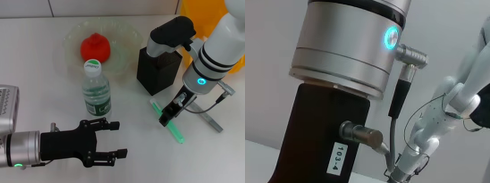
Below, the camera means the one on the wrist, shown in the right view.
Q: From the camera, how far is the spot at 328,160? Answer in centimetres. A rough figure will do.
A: 31 cm
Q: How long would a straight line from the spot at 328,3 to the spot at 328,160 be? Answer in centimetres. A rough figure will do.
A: 9 cm
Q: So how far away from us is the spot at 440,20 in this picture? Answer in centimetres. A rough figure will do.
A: 251 cm
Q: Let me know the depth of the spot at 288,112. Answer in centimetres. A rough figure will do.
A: 81 cm
